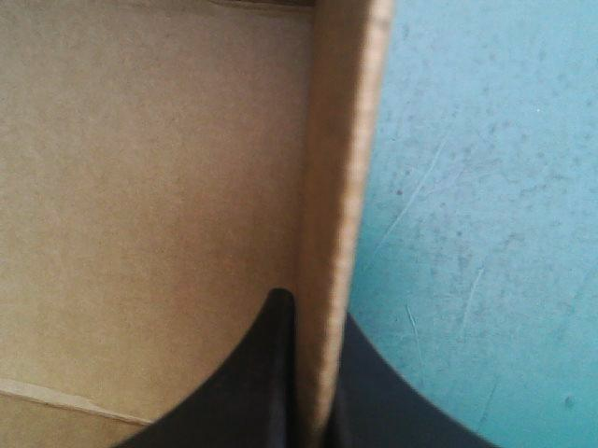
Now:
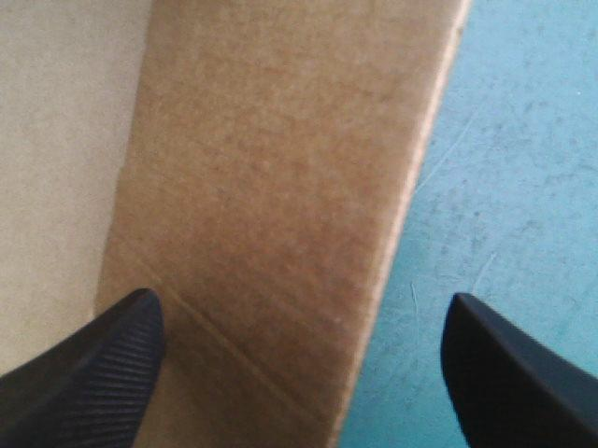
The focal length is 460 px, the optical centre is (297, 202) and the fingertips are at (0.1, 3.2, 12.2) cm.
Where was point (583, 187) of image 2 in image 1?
[558, 195]
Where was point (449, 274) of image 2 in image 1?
[442, 294]
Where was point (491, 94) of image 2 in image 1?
[455, 122]
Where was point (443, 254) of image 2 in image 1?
[433, 275]
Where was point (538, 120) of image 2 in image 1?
[504, 140]
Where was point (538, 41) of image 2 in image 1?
[492, 68]
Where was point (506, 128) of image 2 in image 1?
[475, 151]
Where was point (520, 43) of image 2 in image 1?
[476, 72]
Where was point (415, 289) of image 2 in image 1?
[411, 312]
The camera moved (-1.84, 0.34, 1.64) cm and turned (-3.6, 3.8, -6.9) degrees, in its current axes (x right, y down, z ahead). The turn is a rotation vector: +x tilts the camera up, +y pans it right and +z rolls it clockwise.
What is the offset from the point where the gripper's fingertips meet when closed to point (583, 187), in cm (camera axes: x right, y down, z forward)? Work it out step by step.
Same point in image 1: (558, 195)
Lens distortion: small
Corrected for the turn = (558, 195) rotated by (3.6, -3.8, 6.9) degrees = (520, 195)
Parallax in x = 520 - 583 = -63 px
Pixels from centre = 520 - 297 = 223 px
Depth = (focal length * move right - pixels from centre * move ahead) / parallax = (460 * (-1.84) - 223 * 1.64) / (-63) = (-846.4 - 365.72) / (-63) = -1212.12 / (-63) = 19.2 cm
Right of the camera = (x - centre x) * depth / focal length = (583 - 297) * 19.2 / 460 = 11.9 cm
Down from the camera = (y - centre y) * depth / focal length = (187 - 202) * 19.2 / 460 = -0.6 cm
From the fingertips = (right, down, depth) - fingertips = (11.9, -0.6, 19.2) - (0.1, 3.2, 12.2) = (11.8, -3.8, 7.0) cm
Between the fingers? no
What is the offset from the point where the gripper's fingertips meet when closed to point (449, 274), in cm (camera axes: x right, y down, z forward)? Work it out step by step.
Same point in image 1: (442, 294)
Lens distortion: small
Corrected for the turn = (442, 294) rotated by (3.6, -3.8, 6.9) degrees = (398, 277)
Parallax in x = 398 - 449 = -51 px
Pixels from centre = 398 - 297 = 101 px
Depth = (focal length * move right - pixels from centre * move ahead) / parallax = (460 * (-1.84) - 101 * 1.64) / (-51) = (-846.4 - 165.64) / (-51) = -1012.04 / (-51) = 19.8 cm
Right of the camera = (x - centre x) * depth / focal length = (449 - 297) * 19.8 / 460 = 6.5 cm
Down from the camera = (y - centre y) * depth / focal length = (274 - 202) * 19.8 / 460 = 3.1 cm
From the fingertips = (right, down, depth) - fingertips = (6.5, 3.1, 19.8) - (0.1, 3.2, 12.2) = (6.4, -0.1, 7.6) cm
Between the fingers? no
